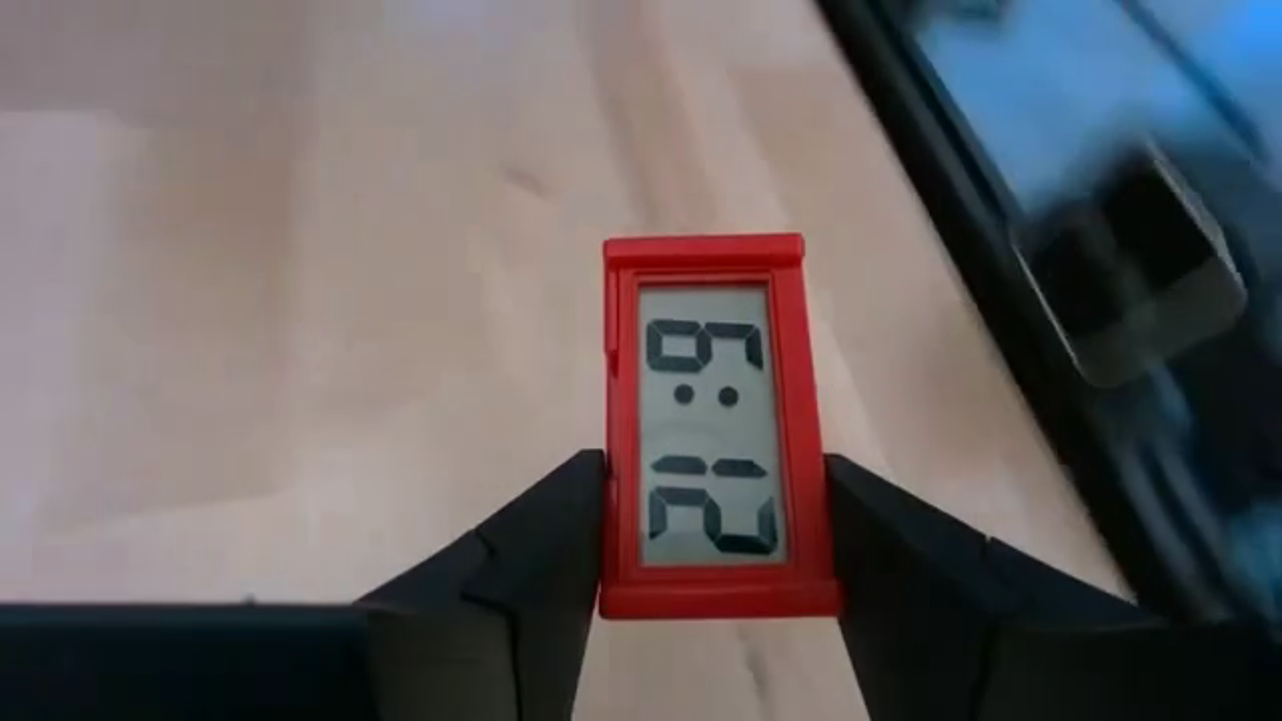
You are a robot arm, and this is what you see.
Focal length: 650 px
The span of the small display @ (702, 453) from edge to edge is 0.034 meters.
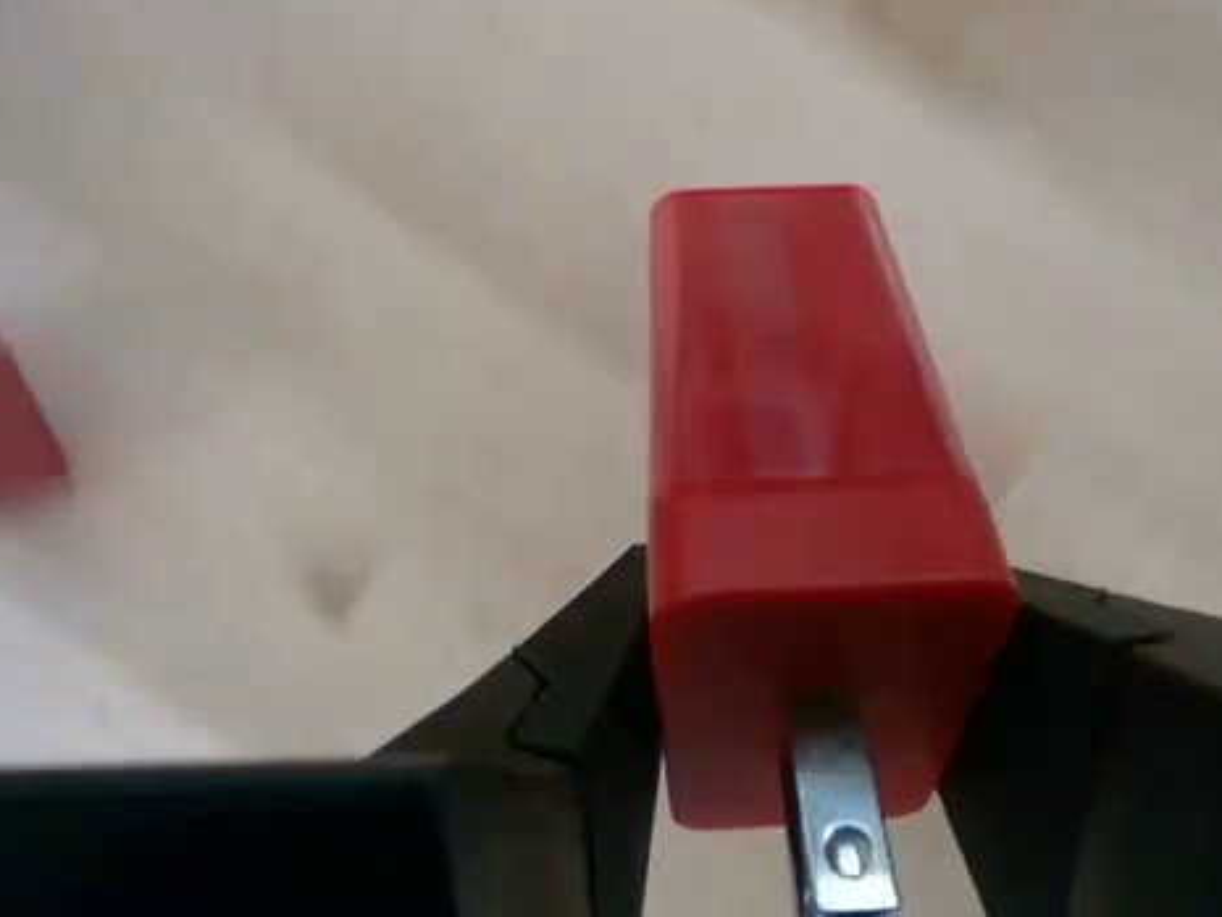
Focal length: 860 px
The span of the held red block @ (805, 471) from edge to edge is 0.029 meters.
